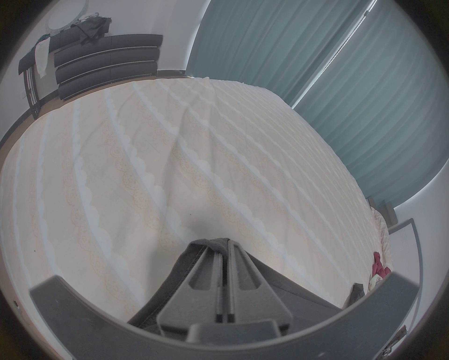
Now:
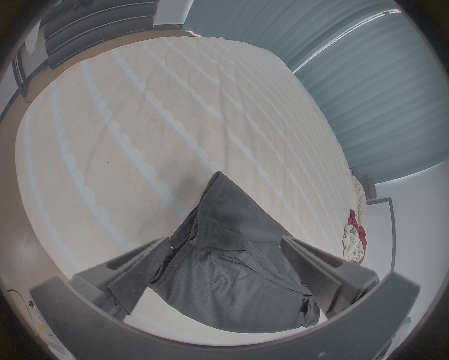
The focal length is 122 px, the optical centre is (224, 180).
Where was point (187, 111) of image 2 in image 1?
[112, 188]
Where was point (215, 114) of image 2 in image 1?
[154, 189]
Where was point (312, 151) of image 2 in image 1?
[327, 205]
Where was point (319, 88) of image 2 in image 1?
[321, 119]
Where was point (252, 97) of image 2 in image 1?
[233, 146]
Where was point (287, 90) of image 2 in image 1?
[287, 127]
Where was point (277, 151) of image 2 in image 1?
[271, 233]
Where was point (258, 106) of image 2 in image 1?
[241, 159]
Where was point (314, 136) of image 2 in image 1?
[326, 181]
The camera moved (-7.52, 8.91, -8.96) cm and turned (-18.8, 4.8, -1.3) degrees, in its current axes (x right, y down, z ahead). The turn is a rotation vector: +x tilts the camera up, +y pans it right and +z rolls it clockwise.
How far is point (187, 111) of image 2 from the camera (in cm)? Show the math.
Match in image 1: (112, 188)
Lens distortion: too large to triangulate
Depth ≈ 18.5 cm
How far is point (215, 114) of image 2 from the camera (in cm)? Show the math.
Match in image 1: (154, 189)
Lens distortion: too large to triangulate
Depth ≈ 20.8 cm
